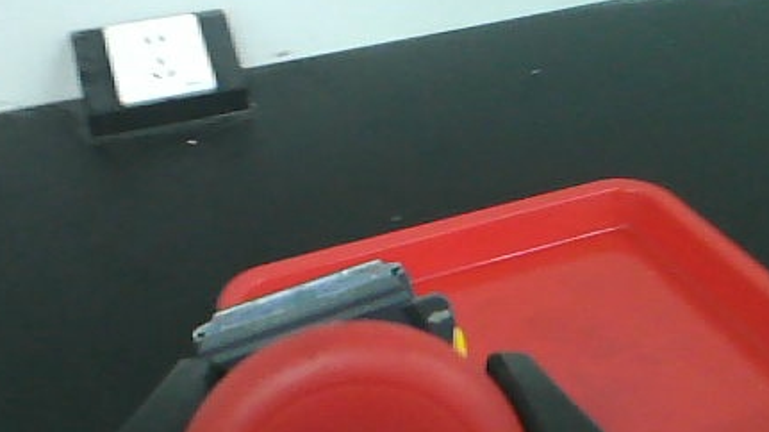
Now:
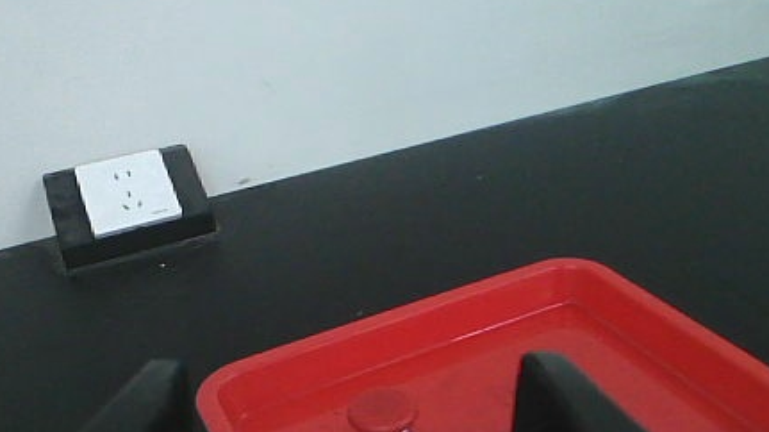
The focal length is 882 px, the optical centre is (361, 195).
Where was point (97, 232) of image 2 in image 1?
[124, 101]
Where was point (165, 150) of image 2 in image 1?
[200, 15]
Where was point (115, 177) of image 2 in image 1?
[146, 41]
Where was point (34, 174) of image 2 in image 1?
[62, 31]
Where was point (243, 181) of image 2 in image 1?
[283, 53]
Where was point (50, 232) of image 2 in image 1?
[78, 94]
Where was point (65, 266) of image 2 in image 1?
[90, 134]
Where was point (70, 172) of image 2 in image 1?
[99, 32]
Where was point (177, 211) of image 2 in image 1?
[210, 84]
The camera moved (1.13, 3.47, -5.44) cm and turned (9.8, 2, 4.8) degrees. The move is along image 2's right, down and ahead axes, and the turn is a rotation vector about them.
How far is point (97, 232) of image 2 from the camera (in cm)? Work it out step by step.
Same point in image 1: (124, 101)
Lens distortion: small
Without the rotation = (124, 101) rotated by (-9.8, -2, -4.8) degrees = (90, 274)
Shift in y = 274 - 232 = 42 px
Pixels from centre = 274 - 195 = 79 px
Depth = (focal length * move down - pixels from centre * move ahead) / shift = (882 * 3.47 - 79 * (-5.44)) / 42 = (3060.54 - (-429.76)) / 42 = 3490.3 / 42 = 83.1 cm
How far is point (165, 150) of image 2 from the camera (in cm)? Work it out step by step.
Same point in image 1: (200, 15)
Lens distortion: small
Without the rotation = (200, 15) rotated by (-9.8, -2, -4.8) degrees = (163, 183)
Shift in y = 183 - 150 = 33 px
Pixels from centre = 183 - 195 = -12 px
Depth = (focal length * move down - pixels from centre * move ahead) / shift = (882 * 3.47 - (-12) * (-5.44)) / 33 = (3060.54 - 65.28) / 33 = 2995.26 / 33 = 90.8 cm
